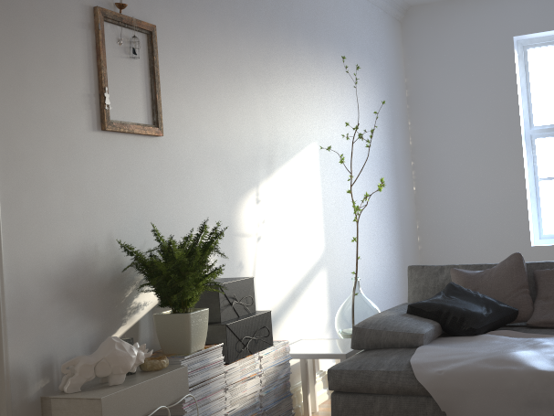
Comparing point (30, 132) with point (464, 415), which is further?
point (464, 415)

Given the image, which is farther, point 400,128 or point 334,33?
point 400,128

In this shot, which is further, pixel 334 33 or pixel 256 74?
pixel 334 33

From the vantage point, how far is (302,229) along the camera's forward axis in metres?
4.68

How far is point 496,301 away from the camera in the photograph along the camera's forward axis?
3.98 m

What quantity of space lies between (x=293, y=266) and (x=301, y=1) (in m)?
1.64

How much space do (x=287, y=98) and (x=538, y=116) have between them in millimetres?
2965

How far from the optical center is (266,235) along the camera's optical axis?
13.9 ft

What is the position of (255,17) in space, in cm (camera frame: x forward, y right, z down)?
(431, -12, -102)

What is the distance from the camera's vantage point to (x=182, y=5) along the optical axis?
11.9 ft

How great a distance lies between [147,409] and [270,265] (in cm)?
169

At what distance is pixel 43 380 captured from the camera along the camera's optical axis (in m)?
2.68

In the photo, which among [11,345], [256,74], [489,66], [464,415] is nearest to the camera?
[11,345]

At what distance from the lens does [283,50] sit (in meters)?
4.61

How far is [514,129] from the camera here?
6529 millimetres

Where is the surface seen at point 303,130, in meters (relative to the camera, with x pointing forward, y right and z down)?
(4.80, 0.16, -0.46)

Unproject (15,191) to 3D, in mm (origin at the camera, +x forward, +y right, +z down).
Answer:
(2621, -836, -53)

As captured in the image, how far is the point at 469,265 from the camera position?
448cm

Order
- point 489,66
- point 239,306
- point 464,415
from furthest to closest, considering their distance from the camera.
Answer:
point 489,66, point 239,306, point 464,415

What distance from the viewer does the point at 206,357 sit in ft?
10.2

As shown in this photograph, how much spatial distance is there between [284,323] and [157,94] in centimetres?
157

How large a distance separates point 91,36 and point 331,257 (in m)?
2.46

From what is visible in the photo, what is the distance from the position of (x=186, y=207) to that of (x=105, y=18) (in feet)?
2.92
